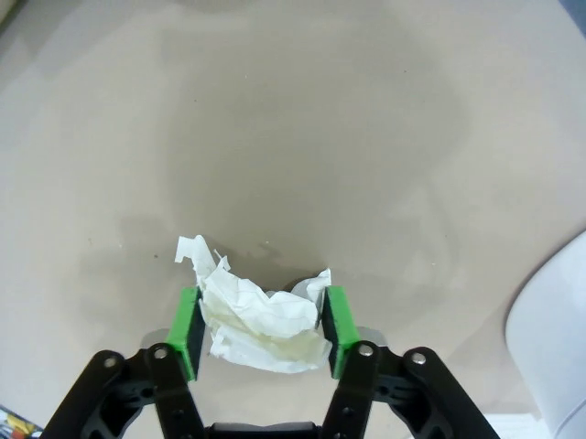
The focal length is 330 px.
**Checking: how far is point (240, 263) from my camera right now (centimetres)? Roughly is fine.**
I'd estimate 16cm.

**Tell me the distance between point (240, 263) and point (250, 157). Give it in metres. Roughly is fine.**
Roughly 0.05m in a straight line.

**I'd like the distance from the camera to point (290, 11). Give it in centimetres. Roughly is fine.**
Estimated at 10cm.

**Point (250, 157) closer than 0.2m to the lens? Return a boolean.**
True

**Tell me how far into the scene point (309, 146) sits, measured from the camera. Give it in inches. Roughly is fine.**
The depth is 5in.

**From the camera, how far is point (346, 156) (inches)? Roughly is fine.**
5in.

